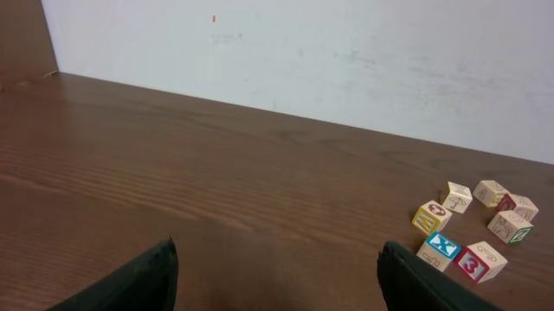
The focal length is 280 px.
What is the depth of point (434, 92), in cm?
55.5
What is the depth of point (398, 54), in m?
0.527
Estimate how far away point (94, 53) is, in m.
0.598
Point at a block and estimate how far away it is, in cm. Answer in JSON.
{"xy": [479, 260], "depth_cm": 29.4}
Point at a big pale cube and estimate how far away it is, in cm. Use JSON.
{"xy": [431, 217], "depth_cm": 34.7}
